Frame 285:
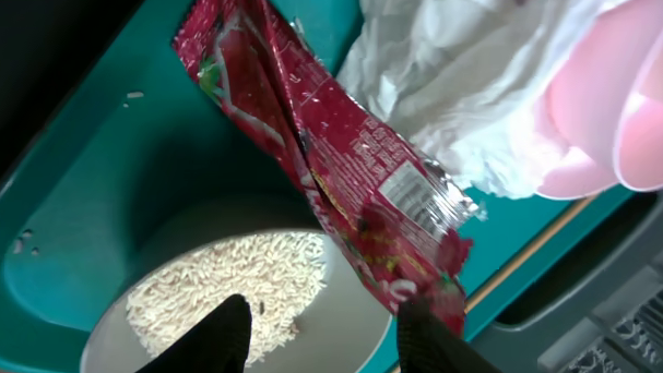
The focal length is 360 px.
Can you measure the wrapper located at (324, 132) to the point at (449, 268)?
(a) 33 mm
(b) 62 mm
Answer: b
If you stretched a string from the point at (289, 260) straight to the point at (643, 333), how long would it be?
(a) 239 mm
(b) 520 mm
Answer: a
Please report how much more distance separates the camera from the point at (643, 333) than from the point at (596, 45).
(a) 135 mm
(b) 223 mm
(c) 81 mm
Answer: c
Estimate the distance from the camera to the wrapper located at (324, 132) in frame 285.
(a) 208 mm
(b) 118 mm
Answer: b
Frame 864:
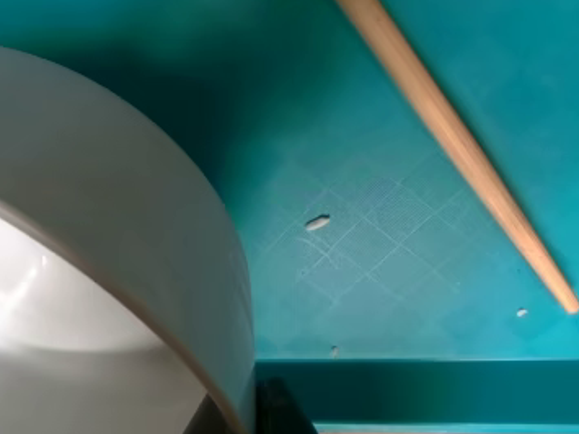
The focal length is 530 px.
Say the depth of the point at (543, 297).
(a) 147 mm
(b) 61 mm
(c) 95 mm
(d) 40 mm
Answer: a
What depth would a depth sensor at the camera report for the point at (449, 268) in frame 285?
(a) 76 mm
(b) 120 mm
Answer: b
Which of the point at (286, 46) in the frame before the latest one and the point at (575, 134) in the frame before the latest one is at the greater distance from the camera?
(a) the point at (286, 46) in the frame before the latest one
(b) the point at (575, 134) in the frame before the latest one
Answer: b
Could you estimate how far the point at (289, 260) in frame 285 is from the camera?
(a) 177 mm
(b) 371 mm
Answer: a
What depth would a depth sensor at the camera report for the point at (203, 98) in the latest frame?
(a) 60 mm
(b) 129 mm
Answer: b
